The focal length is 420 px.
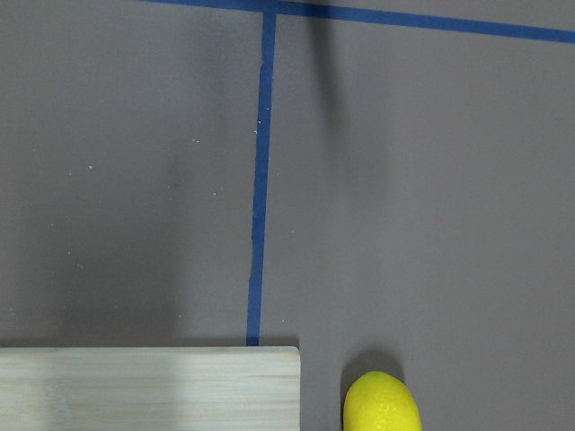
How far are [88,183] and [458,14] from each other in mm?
312

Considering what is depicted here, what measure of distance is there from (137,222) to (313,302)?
0.14 metres

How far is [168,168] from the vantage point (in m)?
0.31

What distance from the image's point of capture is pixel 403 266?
0.33 metres

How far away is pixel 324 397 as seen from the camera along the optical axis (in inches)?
12.73

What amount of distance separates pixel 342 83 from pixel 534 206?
184mm

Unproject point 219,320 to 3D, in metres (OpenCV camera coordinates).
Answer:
(-0.052, 0.080, 0.314)

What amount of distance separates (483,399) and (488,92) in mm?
247

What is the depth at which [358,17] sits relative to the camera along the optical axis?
1.046ft

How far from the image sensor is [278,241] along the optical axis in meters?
0.32

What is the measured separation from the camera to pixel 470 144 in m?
0.33

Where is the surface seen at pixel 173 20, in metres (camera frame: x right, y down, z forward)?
(-0.085, -0.143, 0.306)

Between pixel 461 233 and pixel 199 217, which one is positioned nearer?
pixel 199 217

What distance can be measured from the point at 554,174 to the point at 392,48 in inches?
6.63

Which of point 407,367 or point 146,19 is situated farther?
point 407,367

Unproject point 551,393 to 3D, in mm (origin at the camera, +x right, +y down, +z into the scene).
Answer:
(218, 149, 342)

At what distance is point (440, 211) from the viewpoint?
330 millimetres

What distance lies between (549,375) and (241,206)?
0.29 meters

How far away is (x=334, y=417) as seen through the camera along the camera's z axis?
1.064 feet

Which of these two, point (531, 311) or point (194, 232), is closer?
point (194, 232)

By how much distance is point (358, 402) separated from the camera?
29.6 centimetres
